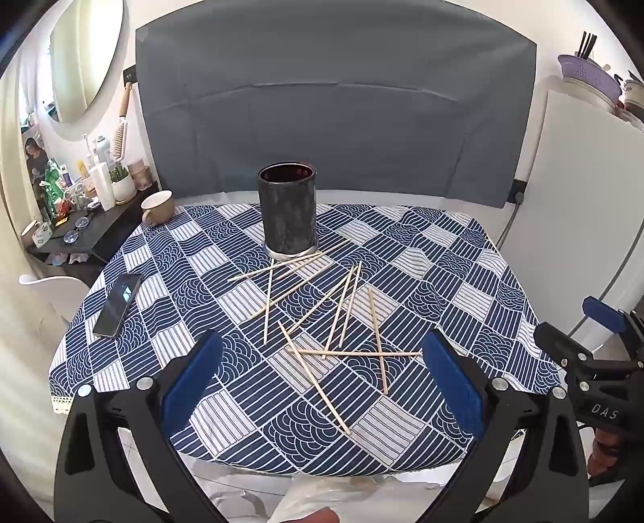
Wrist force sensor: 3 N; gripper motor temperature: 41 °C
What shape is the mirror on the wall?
The mirror has a rounded shape.
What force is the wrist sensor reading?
The wrist force sensor reads 3 N.
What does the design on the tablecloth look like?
It is a patchwork of navy and white patches with stripes and wavy scale-like curves.
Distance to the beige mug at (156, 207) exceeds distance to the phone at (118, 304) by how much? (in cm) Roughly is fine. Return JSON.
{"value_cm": 17}
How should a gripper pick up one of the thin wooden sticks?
Gently, pinching near its middle.
